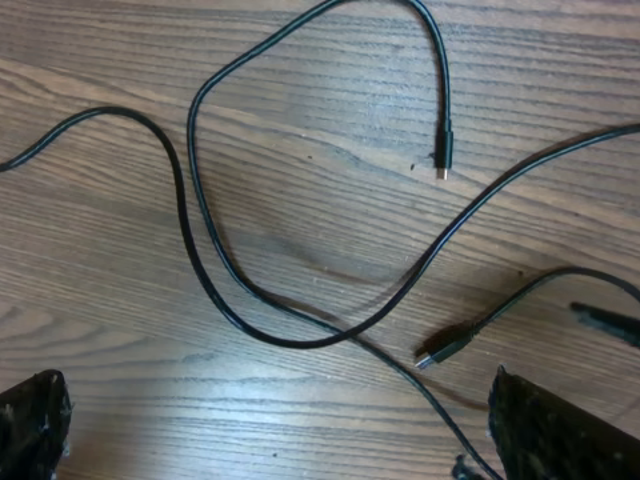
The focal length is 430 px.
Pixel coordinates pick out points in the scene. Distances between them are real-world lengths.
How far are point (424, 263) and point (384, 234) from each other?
3.3 cm

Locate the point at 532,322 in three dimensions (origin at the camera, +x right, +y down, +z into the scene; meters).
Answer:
(0.145, 0.056, 0.308)

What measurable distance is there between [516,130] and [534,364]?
163 mm

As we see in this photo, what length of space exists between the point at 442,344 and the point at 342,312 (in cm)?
7.0

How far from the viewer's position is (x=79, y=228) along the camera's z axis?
276mm

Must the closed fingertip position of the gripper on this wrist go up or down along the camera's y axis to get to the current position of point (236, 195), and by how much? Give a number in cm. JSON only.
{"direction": "up", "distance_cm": 6.3}

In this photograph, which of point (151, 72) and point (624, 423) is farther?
point (624, 423)

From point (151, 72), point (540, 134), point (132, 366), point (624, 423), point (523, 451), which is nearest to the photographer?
point (523, 451)

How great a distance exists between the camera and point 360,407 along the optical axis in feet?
1.038

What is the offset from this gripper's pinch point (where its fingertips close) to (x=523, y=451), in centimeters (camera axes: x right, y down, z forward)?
(4.8, 0.7, -0.9)

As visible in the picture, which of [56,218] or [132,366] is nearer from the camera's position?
[56,218]

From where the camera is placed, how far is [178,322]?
294mm

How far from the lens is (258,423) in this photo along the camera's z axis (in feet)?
1.035

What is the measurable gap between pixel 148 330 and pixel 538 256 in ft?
0.881

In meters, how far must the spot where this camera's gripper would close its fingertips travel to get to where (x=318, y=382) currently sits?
0.226

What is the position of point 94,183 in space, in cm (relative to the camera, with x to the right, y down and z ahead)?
(-14.7, -3.7, 27.0)

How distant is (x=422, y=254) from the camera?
11.52 inches

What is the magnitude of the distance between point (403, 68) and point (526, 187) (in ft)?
0.357

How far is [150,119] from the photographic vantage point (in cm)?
26.3

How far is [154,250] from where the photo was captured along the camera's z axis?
0.925 ft

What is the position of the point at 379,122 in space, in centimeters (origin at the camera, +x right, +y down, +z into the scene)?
(3.6, -7.3, 27.2)

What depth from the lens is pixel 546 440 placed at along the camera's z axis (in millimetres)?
79

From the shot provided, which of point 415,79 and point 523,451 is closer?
point 523,451

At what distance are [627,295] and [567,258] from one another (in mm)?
51

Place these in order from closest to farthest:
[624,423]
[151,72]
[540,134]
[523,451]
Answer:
[523,451] < [151,72] < [540,134] < [624,423]

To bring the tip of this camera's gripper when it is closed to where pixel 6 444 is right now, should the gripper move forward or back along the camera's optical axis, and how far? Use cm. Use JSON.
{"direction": "back", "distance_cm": 2.4}

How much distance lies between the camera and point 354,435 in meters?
0.322
